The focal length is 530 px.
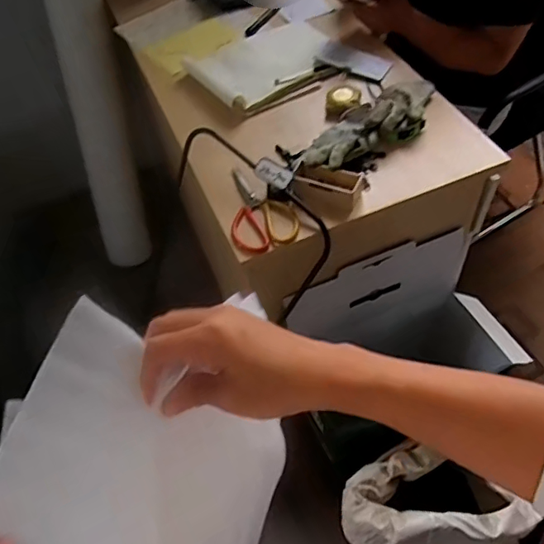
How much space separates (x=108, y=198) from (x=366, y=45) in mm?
875

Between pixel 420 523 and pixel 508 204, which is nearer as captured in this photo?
pixel 420 523

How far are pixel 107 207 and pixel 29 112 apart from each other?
397 millimetres

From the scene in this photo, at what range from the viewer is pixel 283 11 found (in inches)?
47.57

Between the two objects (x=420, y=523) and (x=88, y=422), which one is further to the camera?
(x=420, y=523)

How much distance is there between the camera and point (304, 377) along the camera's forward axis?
303 mm

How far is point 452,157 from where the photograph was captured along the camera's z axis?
92.0cm

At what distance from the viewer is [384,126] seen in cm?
90.5

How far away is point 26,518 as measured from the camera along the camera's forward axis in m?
0.287

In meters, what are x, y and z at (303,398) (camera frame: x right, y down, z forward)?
(0.018, 0.074, 0.310)

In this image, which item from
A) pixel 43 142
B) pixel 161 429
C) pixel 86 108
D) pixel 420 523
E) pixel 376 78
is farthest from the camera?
pixel 43 142

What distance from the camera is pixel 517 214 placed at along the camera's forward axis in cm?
178.5

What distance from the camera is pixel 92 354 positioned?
303 millimetres

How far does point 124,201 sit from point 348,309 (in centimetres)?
88.8

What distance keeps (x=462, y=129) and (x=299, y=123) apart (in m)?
0.292

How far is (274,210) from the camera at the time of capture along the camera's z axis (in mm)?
859

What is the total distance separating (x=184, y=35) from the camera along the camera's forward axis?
1191 millimetres

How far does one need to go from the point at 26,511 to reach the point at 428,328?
963 mm

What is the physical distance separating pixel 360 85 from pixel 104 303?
3.718ft

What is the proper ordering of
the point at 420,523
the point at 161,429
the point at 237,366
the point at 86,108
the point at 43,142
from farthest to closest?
the point at 43,142 → the point at 86,108 → the point at 420,523 → the point at 161,429 → the point at 237,366

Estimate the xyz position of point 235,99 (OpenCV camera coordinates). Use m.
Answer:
(-0.069, -0.322, 0.996)

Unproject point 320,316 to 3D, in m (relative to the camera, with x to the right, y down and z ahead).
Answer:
(0.093, 0.085, 1.030)
